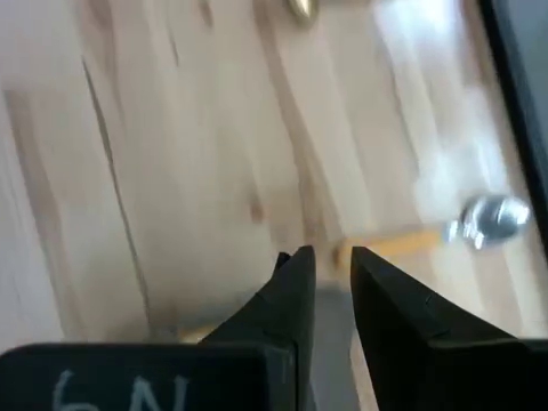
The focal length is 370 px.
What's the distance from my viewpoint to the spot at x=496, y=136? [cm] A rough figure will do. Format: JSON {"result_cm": 34}
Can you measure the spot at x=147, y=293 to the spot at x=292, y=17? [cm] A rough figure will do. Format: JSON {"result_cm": 22}
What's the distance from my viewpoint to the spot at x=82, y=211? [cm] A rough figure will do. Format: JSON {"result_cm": 23}
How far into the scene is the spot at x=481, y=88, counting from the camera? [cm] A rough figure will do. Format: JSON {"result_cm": 34}
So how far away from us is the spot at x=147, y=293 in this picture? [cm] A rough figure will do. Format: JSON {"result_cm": 23}
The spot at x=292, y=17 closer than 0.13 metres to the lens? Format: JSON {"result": false}
